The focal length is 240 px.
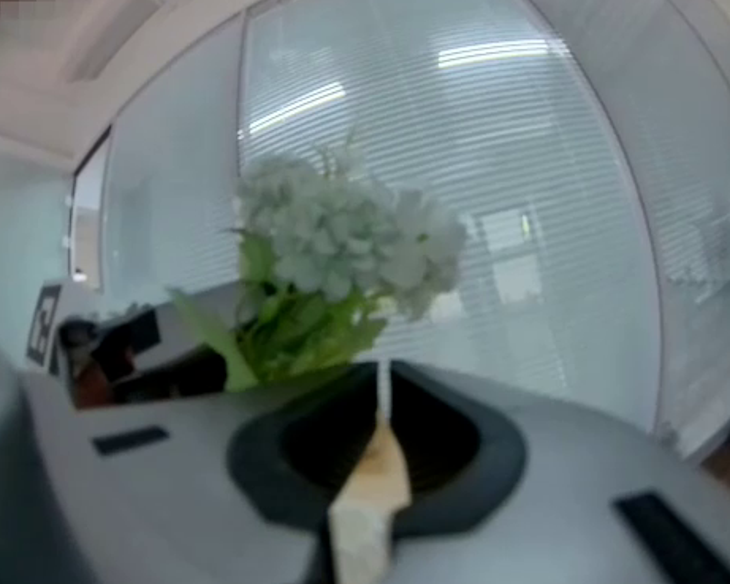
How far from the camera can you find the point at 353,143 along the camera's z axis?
0.54 m

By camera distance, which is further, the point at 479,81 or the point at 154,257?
the point at 154,257

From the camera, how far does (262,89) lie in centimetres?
58.2

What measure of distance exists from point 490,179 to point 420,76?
0.35 metres

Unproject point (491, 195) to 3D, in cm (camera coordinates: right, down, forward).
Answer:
(29.4, -21.6, 47.6)

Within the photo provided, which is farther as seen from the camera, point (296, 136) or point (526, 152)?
point (296, 136)

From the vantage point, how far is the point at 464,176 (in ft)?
1.59

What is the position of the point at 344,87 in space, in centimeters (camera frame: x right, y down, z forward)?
(-6.6, -57.1, 52.2)

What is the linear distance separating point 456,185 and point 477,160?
8.4cm

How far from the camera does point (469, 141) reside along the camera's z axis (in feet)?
1.54

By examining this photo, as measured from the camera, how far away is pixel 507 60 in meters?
0.40

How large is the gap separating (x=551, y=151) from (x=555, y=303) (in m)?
0.37

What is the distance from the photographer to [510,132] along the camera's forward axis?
44.0 cm

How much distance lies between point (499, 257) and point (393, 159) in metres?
0.35

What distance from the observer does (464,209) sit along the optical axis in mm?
496

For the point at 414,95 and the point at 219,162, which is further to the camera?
the point at 219,162

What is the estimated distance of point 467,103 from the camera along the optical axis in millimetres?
454

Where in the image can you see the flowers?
[334,244]
